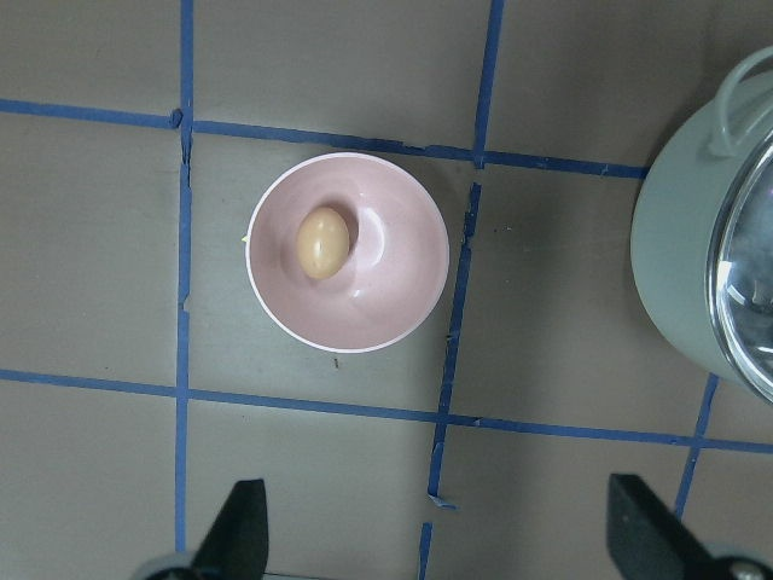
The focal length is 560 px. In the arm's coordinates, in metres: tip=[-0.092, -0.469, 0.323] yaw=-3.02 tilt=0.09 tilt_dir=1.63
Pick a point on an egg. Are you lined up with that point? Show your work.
Egg: at (323, 242)
Where the gripper would land: (409, 289)
Gap right in the image ≈ -0.068 m
Gap up in the image ≈ 0.039 m
Image right, in the arm's axes = (cos(yaw), sin(yaw)) = (cos(-3.02), sin(-3.02)) = (-0.993, -0.121)
Image up, in the arm's axes = (-sin(yaw), cos(yaw)) = (0.121, -0.993)
Move = gap right · image right + gap up · image up = -0.068 · (-0.993, -0.121) + 0.039 · (0.121, -0.993) = (0.072, -0.030) m
Target = tip + move = (-0.092, -0.469) + (0.072, -0.030) = (-0.020, -0.499) m
Distance to move = √(0.072² + (-0.030)²) = 0.078 m
Lined up (within 0.02 m)? 0.078 ≥ 0.02, so no
